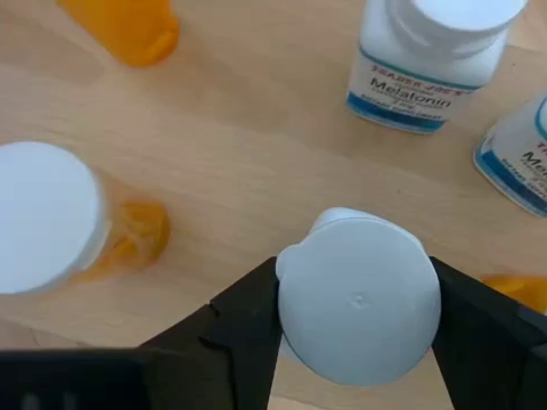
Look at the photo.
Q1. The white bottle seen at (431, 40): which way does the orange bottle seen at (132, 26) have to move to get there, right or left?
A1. right

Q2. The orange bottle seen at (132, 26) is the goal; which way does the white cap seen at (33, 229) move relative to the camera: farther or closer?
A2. farther

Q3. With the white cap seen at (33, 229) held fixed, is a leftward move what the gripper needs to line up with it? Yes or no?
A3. yes

